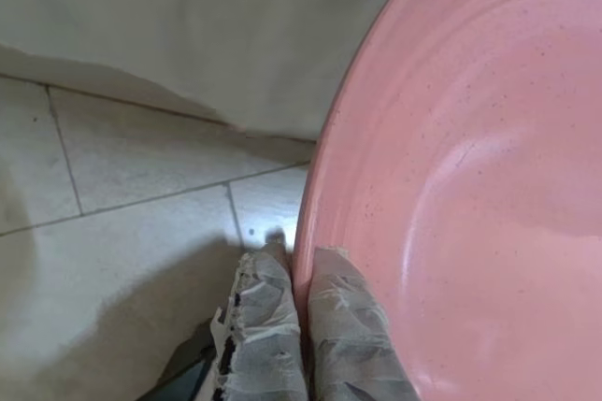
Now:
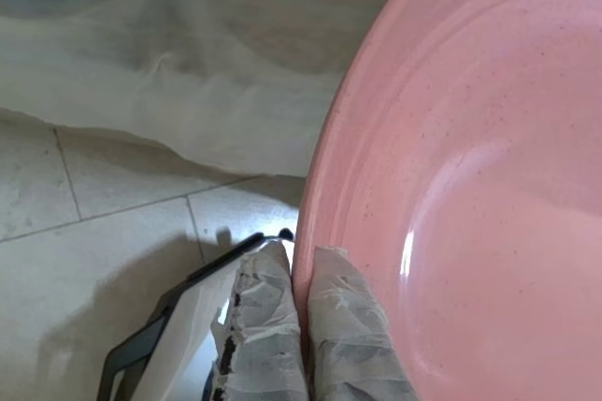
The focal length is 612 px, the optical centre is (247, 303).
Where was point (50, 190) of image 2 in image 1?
[40, 172]
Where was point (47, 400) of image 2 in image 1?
out of view
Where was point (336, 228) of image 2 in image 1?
moved
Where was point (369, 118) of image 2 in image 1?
moved
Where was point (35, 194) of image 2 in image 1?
[18, 178]
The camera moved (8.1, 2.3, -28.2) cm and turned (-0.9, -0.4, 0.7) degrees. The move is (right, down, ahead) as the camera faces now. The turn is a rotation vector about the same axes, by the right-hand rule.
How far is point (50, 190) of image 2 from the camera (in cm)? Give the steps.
Same point in image 1: (40, 172)
Lens distortion: small
Without the rotation = (40, 172) rotated by (0.9, 0.4, -0.7) degrees = (42, 165)
Disparity in y = 165 - 190 = -25 px
Pixels from centre = 165 - 303 = -138 px
Depth = (focal length · move down - pixels from centre · move ahead) / disparity = (612 · 2.3 - (-138) · (-28.2)) / (-25) = (1407.6 - 3891.6) / (-25) = -2484 / (-25) = 99.4 cm
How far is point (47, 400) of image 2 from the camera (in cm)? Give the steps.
Same point in image 1: out of view, so can't triangulate
Depth ≈ 104.5 cm
